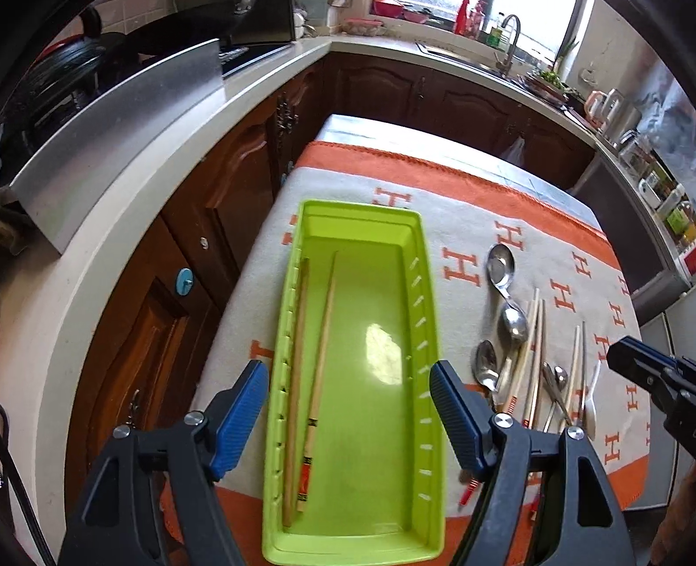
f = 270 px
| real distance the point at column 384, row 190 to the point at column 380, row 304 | 0.168 meters |
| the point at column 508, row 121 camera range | 0.734 meters |
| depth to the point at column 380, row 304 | 0.251 meters |
